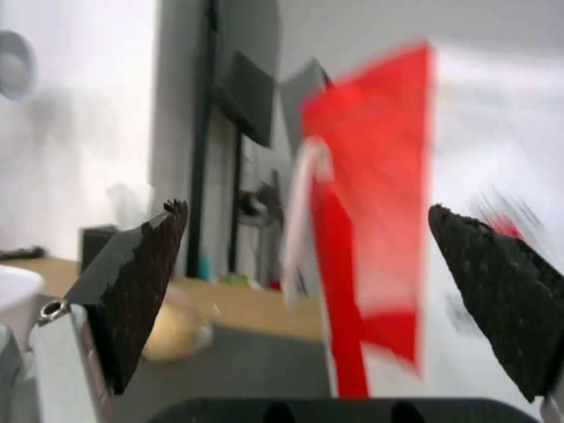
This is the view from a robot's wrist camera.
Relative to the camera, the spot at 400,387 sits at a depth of 6.8 inches.
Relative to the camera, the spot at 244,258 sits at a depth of 72.8 inches.
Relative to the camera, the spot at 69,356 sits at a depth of 2.5 inches.
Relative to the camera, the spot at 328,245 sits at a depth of 8.4 inches.
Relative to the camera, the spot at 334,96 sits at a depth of 8.7 inches.
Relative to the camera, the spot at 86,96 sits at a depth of 33.5 inches.
